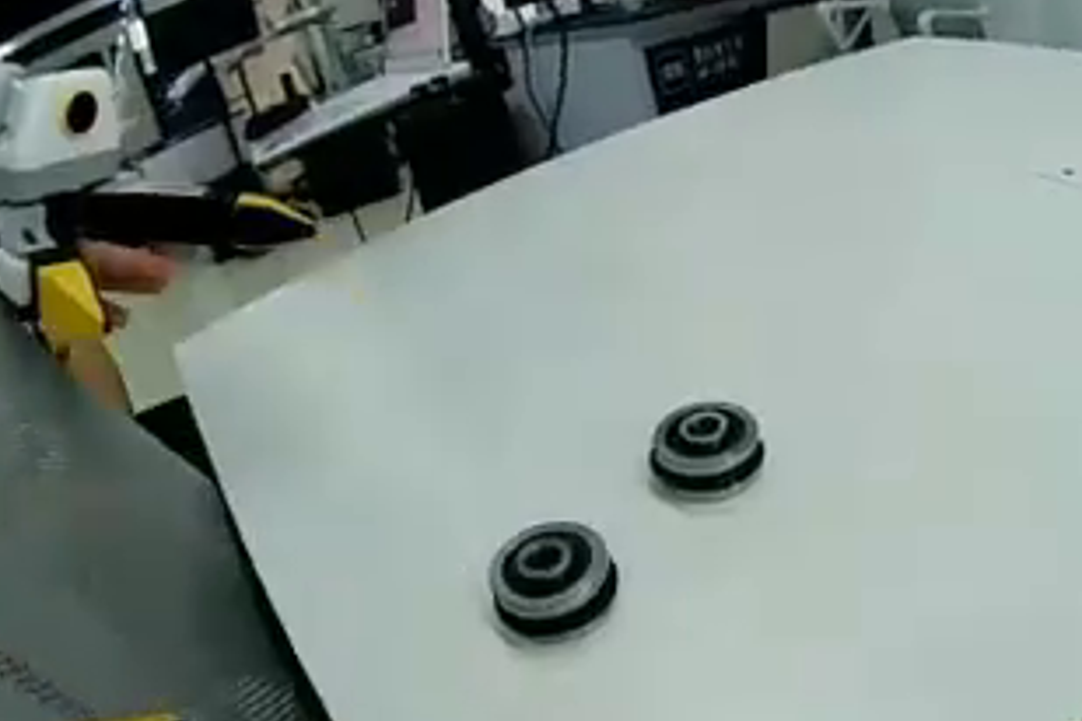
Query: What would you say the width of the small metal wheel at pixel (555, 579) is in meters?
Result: 0.042
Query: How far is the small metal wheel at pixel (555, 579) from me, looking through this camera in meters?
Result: 0.235
